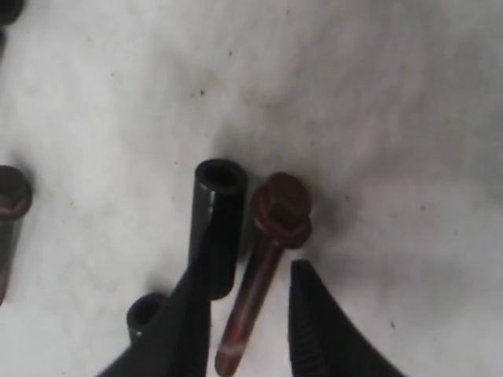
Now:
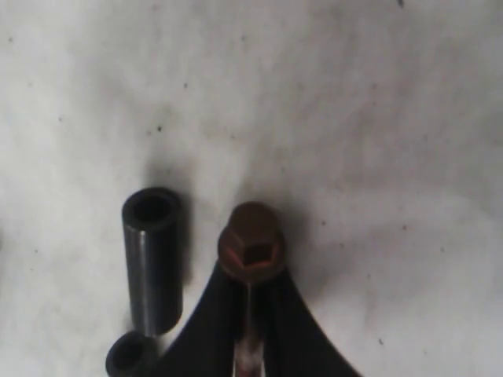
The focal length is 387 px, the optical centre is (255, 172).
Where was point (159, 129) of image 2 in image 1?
[201, 92]
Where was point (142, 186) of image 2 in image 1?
[181, 147]
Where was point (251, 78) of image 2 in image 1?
[292, 52]
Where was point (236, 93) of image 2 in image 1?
[277, 65]
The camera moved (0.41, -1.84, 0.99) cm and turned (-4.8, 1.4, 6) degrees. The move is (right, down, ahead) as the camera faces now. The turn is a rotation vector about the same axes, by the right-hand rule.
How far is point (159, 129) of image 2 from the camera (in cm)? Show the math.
In image 1: (201, 92)
Lens distortion: small
With the camera's turn undone = (201, 92) rotated by (4.8, -1.4, -6) degrees = (180, 64)
Disparity in y = 64 - 129 = -65 px
Pixels from centre = 64 - 172 = -108 px
Depth = (focal length × move down - pixels from centre × move ahead) / disparity = (387 × (-1.84) - (-108) × 0.99) / (-65) = (-712.08 - (-106.92)) / (-65) = -605.16 / (-65) = 9.3 cm
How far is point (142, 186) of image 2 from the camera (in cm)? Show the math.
In image 1: (181, 147)
Lens distortion: small
With the camera's turn undone = (181, 147) rotated by (4.8, -1.4, -6) degrees = (167, 123)
Disparity in y = 123 - 186 = -63 px
Pixels from centre = 123 - 172 = -49 px
Depth = (focal length × move down - pixels from centre × move ahead) / disparity = (387 × (-1.84) - (-49) × 0.99) / (-63) = (-712.08 - (-48.51)) / (-63) = -663.57 / (-63) = 10.5 cm
